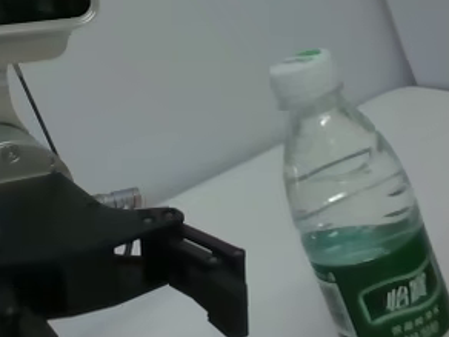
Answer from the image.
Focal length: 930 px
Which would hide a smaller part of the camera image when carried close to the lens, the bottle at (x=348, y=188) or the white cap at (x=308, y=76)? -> the white cap
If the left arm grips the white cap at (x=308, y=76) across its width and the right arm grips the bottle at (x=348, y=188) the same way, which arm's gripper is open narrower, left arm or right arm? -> left arm
